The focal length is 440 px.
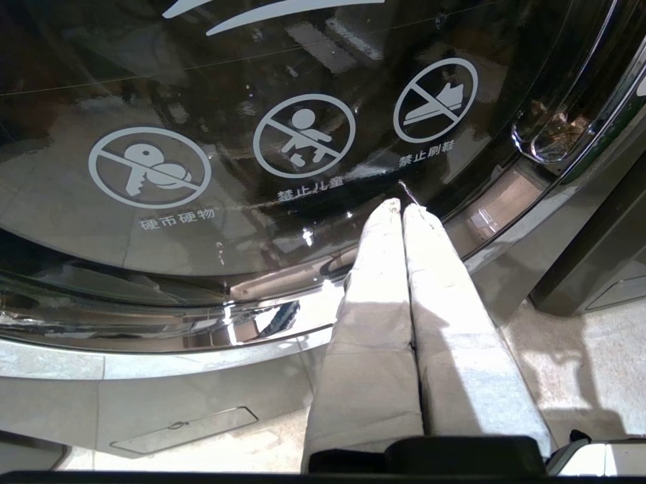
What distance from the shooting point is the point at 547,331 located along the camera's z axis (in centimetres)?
73.5

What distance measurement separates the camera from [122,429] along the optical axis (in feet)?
1.718

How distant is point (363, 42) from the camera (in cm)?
19.5

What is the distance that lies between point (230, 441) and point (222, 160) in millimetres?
580

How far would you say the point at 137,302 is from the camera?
30.9 centimetres

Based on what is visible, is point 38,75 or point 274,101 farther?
point 274,101

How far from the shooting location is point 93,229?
0.244m

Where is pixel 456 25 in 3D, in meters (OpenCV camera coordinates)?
(0.062, -0.102, 0.204)

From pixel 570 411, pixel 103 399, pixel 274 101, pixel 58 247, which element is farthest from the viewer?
pixel 570 411

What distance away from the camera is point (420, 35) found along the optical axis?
0.201 meters

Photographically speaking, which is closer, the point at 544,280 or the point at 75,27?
the point at 75,27

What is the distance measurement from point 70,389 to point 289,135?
0.998 ft

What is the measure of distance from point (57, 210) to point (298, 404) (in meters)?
0.508

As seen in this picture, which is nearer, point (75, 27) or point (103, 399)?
point (75, 27)

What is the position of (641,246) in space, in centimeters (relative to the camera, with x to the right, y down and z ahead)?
(40.6, 0.5, 53.2)

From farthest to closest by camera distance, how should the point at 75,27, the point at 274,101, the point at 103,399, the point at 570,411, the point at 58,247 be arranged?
the point at 570,411 > the point at 103,399 > the point at 58,247 > the point at 274,101 > the point at 75,27

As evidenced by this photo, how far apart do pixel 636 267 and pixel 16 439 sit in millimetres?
836

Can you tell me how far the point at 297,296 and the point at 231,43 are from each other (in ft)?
0.720

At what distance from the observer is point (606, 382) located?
68.6cm

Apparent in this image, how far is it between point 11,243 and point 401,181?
216 mm

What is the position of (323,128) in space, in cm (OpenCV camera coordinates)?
(0.0, -5.7, 22.5)

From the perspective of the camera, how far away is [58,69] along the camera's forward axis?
17.0cm

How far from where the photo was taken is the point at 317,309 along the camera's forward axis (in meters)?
0.370
